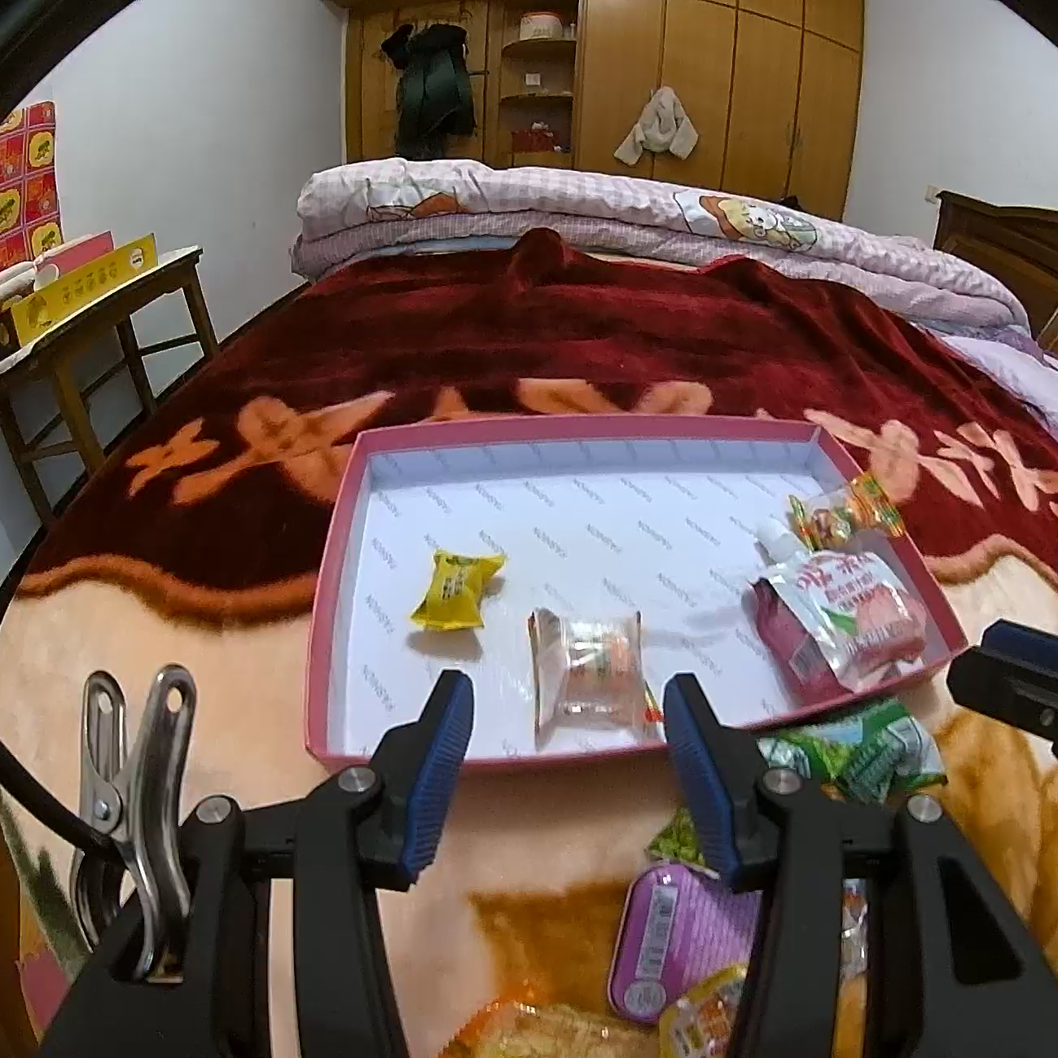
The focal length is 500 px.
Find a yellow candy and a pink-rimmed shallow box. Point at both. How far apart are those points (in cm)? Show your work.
Yellow candy: pixel (452, 603), depth ≈ 19.3 cm
Pink-rimmed shallow box: pixel (615, 515), depth ≈ 25.5 cm
Difference in the image plane ≈ 8.0 cm
Depth difference = 25.5 - 19.3 = 6.2 cm
Total distance = √(difference in the image plane² + depth difference²) = √(8.0² + 6.2²) = 10.1 cm
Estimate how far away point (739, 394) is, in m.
0.365
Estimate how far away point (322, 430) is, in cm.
30.1
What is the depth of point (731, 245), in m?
0.852
